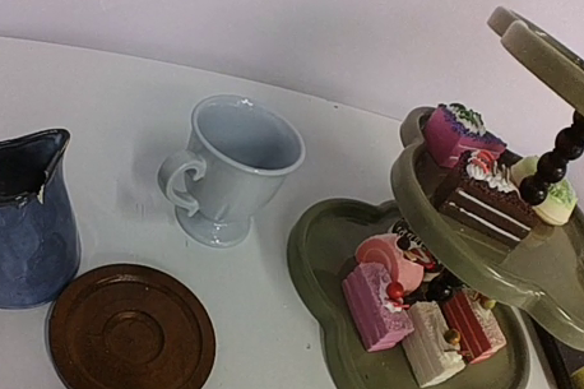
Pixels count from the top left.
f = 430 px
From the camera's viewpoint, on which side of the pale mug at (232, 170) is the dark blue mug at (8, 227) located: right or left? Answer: Left
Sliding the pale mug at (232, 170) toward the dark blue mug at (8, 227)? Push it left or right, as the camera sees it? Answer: Left
